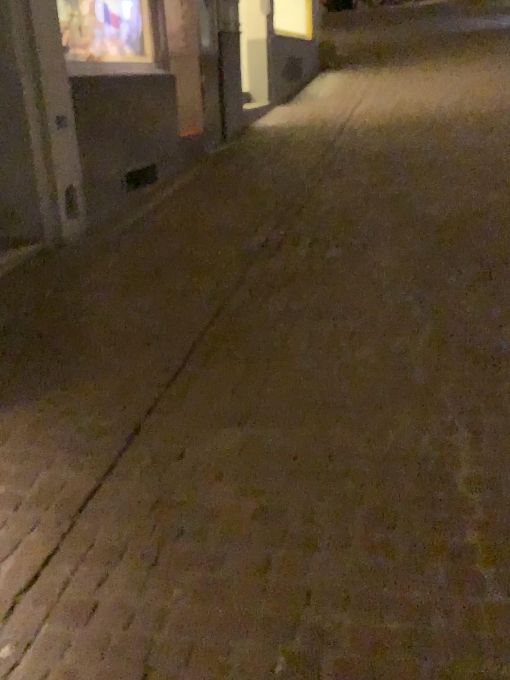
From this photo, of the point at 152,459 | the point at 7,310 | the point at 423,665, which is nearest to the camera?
the point at 423,665

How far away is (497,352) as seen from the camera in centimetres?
302

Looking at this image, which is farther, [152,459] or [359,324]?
[359,324]

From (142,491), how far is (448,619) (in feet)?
3.23

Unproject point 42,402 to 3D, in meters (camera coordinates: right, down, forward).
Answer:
(-0.80, 0.24, 2.86)

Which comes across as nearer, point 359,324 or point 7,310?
point 359,324

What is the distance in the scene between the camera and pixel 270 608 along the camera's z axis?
1838 millimetres

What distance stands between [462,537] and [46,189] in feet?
10.7

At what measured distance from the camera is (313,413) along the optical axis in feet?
8.76

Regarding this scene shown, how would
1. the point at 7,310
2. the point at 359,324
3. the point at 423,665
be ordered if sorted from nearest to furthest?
the point at 423,665, the point at 359,324, the point at 7,310

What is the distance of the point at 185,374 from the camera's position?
3031 millimetres

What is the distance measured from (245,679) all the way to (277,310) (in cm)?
211

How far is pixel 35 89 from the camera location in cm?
426

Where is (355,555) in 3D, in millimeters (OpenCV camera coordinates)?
(260, 556, 1982)

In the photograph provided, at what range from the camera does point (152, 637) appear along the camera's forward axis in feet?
5.86

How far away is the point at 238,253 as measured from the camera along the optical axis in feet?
14.5

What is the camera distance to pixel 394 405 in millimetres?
2678

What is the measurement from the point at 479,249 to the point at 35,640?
124 inches

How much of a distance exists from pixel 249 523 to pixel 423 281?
6.64 feet

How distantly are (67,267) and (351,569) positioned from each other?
2844 mm

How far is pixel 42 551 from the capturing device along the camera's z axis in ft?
6.90

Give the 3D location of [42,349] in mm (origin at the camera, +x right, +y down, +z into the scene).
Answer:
(-916, 40, 3275)

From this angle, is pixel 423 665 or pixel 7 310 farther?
pixel 7 310
